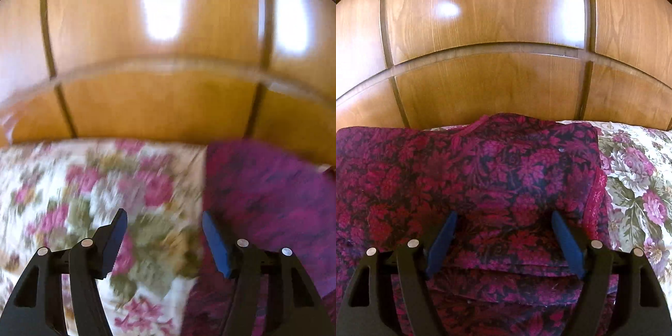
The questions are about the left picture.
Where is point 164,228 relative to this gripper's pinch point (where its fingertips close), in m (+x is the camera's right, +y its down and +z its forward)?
(0.000, 0.029, 0.044)

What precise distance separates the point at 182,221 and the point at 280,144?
29.1 cm

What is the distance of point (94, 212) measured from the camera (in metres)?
0.187

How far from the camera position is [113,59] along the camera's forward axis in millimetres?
224

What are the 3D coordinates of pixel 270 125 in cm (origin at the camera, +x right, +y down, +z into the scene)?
(21.2, -8.9, 27.3)

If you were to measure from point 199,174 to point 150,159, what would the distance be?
0.266 feet

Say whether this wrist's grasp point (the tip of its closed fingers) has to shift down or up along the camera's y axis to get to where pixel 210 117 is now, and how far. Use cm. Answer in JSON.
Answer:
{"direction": "up", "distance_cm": 13.7}

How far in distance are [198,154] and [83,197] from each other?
0.198m

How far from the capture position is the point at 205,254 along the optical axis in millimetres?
152

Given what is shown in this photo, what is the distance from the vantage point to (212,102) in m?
0.267

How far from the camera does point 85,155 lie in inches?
10.55

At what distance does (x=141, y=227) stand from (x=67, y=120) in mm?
322

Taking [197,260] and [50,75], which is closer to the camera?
[197,260]

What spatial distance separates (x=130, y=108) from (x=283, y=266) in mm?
323

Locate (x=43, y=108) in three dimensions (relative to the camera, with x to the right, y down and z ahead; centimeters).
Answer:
(-31.7, -15.8, 29.9)

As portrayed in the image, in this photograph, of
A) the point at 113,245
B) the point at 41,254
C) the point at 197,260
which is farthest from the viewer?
the point at 197,260

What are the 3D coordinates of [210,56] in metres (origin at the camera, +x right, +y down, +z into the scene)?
(0.070, -0.181, 0.208)

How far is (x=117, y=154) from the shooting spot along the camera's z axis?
271mm

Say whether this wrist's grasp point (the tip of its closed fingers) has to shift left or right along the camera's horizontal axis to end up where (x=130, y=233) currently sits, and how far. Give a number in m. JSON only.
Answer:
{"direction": "left", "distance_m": 0.040}

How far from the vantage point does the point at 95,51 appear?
21.0 cm

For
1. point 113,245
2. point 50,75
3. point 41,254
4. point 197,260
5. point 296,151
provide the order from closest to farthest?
1. point 41,254
2. point 113,245
3. point 197,260
4. point 50,75
5. point 296,151

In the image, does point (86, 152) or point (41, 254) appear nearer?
point (41, 254)

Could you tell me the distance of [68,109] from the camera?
30.4cm

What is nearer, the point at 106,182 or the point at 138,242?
the point at 138,242

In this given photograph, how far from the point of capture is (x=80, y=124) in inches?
13.11

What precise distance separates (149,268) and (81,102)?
1.099 ft

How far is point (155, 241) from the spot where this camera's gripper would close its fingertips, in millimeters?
54
